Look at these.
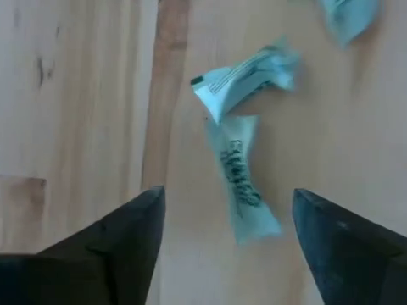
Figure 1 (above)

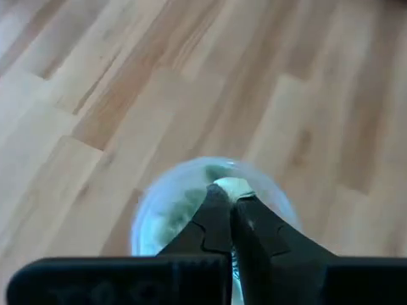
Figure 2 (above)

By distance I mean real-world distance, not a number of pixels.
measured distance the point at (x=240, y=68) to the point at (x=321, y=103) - 10.5 cm
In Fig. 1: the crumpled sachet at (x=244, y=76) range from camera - 12.3 cm
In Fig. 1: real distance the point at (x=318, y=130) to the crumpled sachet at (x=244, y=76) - 5.1 cm
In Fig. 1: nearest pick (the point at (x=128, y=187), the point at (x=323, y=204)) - the point at (x=323, y=204)
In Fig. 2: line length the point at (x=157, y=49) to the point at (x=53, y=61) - 11.6 cm
